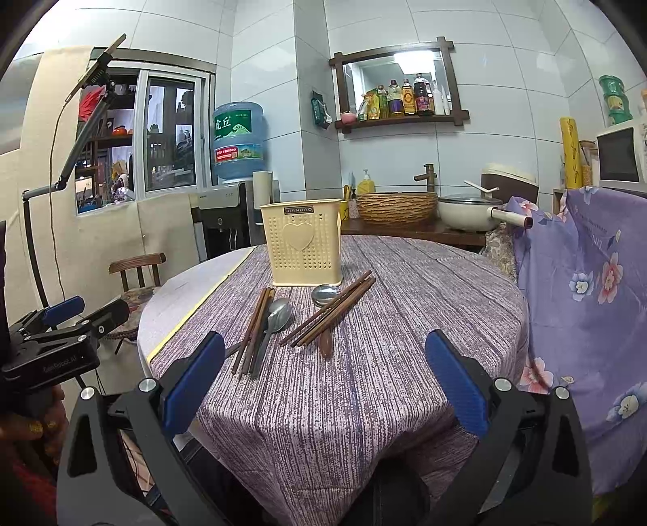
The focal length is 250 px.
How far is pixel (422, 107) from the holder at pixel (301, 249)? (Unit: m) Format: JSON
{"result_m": 1.087}
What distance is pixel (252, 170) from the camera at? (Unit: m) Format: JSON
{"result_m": 1.106}
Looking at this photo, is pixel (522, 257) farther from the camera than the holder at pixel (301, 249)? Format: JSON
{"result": true}
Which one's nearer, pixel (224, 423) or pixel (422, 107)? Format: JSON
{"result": "pixel (224, 423)"}
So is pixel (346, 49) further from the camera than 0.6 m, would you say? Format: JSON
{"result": true}
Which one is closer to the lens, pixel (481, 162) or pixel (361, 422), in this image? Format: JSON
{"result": "pixel (361, 422)"}
